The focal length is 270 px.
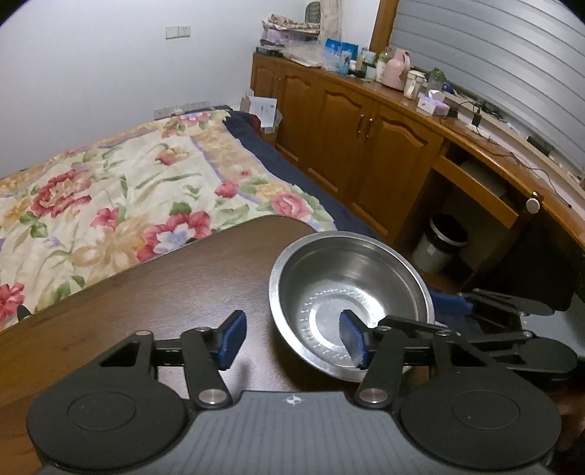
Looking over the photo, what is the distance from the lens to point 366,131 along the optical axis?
118.0 centimetres

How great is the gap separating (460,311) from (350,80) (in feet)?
4.499

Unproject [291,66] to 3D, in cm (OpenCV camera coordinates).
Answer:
(-2.1, -114.7, 138.8)

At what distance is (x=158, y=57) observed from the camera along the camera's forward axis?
1.267 meters

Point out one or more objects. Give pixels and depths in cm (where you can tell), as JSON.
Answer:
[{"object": "silvery steel bowl", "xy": [350, 292], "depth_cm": 22.9}, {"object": "table", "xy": [164, 292], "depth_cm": 21.4}, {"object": "wall", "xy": [91, 73]}, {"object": "bedspread", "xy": [121, 197], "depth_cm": 68.8}, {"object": "cabinets", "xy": [365, 145], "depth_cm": 122.0}]

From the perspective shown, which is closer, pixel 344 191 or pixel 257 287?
pixel 257 287

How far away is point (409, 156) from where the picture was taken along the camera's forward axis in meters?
1.052

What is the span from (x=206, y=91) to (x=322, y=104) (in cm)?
94.6

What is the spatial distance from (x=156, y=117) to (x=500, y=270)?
2086 millimetres

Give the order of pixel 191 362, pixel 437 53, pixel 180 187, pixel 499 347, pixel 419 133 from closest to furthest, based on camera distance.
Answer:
pixel 191 362, pixel 499 347, pixel 180 187, pixel 419 133, pixel 437 53

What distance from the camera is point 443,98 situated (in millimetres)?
967

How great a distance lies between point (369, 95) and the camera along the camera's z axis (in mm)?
1079

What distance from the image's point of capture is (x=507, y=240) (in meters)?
0.454

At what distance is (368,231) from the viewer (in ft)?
2.565

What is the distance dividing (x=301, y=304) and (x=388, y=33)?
1.809 metres

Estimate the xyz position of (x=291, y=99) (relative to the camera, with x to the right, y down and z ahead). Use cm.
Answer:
(-2.2, -97.0, 151.8)

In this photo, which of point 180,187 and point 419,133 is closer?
point 180,187

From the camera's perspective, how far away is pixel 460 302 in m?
0.200
